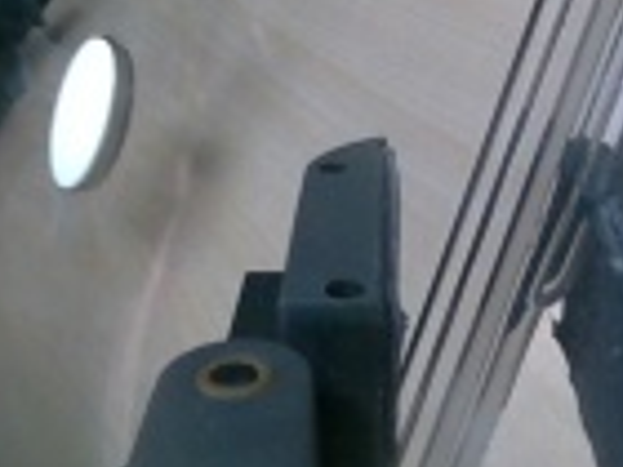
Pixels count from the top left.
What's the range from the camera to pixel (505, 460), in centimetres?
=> Approximately 13.2 cm.
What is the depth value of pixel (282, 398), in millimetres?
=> Approximately 69 mm.
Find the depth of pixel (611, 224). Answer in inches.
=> Approximately 3.3 in.
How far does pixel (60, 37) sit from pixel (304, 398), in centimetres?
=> Approximately 31.4 cm.
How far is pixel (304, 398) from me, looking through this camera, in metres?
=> Approximately 0.068 m.
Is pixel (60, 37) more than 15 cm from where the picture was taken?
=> Yes.
